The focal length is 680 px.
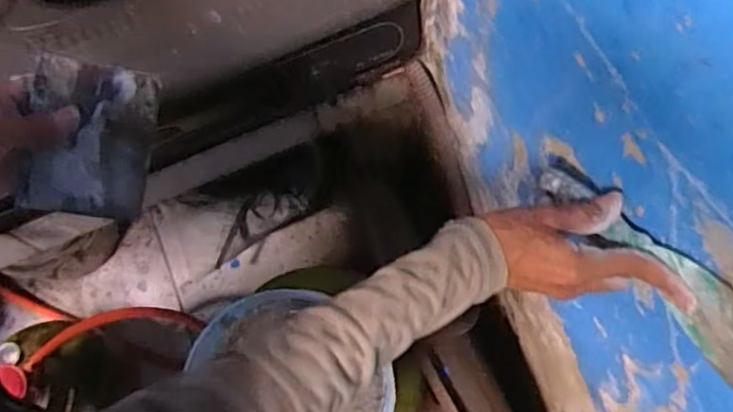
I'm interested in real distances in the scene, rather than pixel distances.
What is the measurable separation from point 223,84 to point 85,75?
0.741 feet

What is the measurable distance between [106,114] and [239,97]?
26.1 cm

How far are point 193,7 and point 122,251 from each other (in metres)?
0.82

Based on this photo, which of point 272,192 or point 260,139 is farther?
point 272,192

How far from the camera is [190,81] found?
733 mm

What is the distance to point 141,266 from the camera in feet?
4.71

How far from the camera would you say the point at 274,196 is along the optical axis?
4.467ft

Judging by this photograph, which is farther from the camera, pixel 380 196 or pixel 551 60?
pixel 380 196

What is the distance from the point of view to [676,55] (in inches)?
14.97

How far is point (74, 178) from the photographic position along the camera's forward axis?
0.55 metres

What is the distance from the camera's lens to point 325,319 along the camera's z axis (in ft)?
1.46

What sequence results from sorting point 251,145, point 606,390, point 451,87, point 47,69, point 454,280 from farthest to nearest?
point 251,145 > point 451,87 > point 606,390 > point 47,69 > point 454,280

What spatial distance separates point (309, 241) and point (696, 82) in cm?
111.9

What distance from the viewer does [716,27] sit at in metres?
0.34

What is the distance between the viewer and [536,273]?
1.563 ft

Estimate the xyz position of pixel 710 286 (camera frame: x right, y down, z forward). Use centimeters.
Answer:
(22.5, 5.3, 43.8)

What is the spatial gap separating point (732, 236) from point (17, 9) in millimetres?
723

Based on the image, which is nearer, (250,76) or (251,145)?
(250,76)

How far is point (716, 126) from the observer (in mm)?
374

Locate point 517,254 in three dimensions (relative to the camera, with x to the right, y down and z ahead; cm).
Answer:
(10.6, 3.4, 47.7)

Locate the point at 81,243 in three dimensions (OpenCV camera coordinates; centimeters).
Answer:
(-52.5, 6.8, 128.9)

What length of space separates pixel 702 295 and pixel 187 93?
0.54m

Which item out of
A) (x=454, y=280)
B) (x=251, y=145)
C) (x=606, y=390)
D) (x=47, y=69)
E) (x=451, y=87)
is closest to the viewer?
(x=454, y=280)
